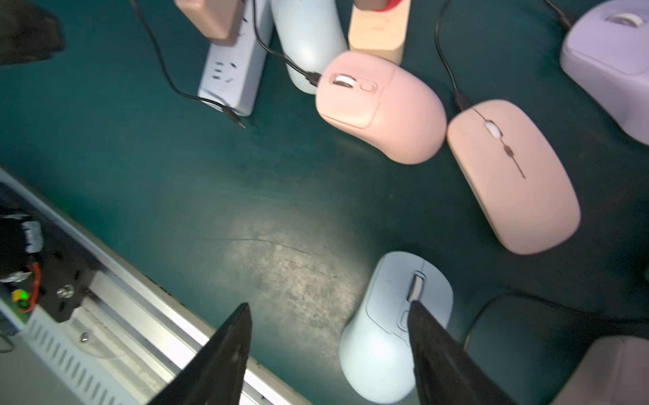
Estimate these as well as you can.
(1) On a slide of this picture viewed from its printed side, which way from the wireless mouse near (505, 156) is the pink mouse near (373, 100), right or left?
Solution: left
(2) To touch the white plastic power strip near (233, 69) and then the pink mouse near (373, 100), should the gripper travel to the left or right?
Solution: right
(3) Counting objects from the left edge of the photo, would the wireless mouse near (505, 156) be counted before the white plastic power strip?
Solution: no
